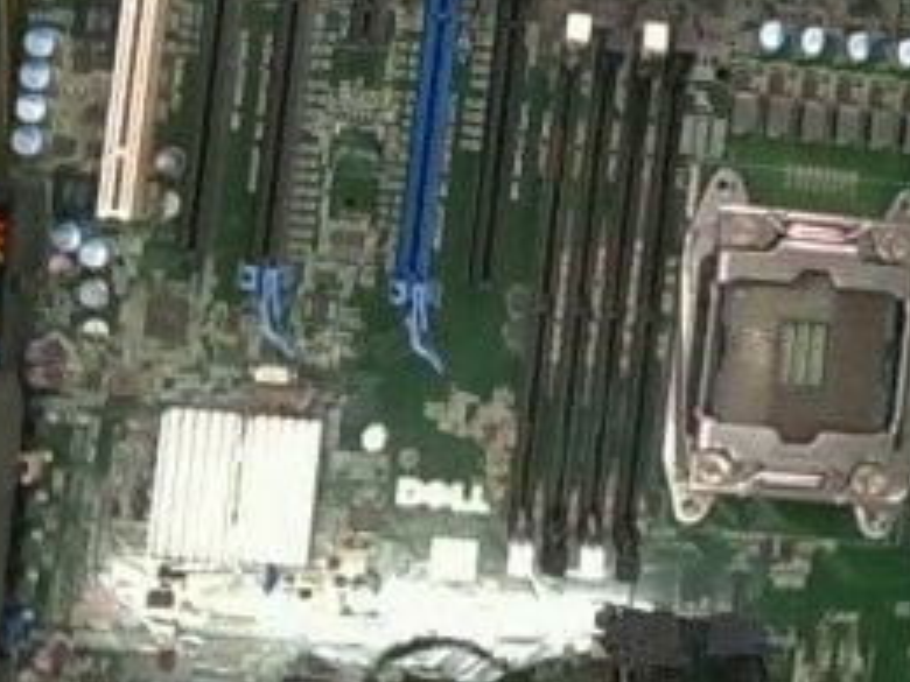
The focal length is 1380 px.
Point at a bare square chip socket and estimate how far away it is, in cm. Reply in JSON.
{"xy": [810, 309], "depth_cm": 40.4}
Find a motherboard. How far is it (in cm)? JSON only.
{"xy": [575, 222], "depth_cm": 39.9}
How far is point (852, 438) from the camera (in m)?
0.40
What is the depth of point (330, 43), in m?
0.39
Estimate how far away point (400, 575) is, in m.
0.39
